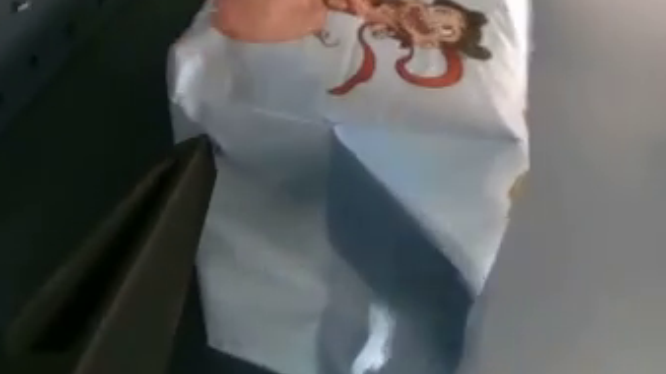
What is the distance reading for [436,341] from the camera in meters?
0.13

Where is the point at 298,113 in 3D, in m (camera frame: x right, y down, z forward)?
(-0.006, -0.014, 0.120)

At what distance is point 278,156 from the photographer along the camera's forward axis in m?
0.12

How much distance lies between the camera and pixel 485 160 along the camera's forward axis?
117 mm

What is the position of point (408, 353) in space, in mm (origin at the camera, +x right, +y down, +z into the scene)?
(17, 36, 137)

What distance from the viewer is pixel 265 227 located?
0.14m

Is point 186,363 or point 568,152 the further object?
point 568,152

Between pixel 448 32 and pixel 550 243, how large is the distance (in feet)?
0.41

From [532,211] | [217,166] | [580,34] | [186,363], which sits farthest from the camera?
[580,34]

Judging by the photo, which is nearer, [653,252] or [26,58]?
[653,252]

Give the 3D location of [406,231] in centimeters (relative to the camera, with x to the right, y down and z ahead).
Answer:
(1.4, 0.8, 12.0)

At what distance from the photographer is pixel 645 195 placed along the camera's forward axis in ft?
0.80

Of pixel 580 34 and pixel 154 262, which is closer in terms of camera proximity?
pixel 154 262

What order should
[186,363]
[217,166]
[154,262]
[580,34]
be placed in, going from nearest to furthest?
[154,262]
[217,166]
[186,363]
[580,34]

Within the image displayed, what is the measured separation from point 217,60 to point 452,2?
5.1cm

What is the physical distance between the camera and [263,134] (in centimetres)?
12.3

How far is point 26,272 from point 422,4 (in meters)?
0.16

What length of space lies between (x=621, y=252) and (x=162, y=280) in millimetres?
180

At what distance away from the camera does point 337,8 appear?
0.14 meters

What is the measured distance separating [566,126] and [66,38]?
0.708 feet

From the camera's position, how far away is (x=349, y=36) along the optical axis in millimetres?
132

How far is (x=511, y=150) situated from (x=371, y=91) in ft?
0.09

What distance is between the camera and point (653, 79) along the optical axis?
11.59 inches
